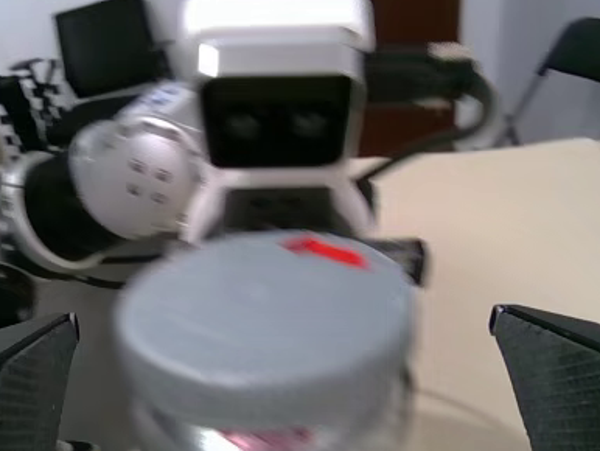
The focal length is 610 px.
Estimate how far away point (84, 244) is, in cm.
30.9
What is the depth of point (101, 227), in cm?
29.9
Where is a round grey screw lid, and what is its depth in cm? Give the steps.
Pixel: (275, 328)
Edges: (118, 343), (411, 318)
Span in the image = sqrt((411 - 118)^2 + (343 - 318)^2) = 294 px
Physical span ≈ 4.4 cm
Depth = focal length * physical span / span in the image = 610 * 4.4 / 294 = 9.1 cm
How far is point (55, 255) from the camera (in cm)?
31.1
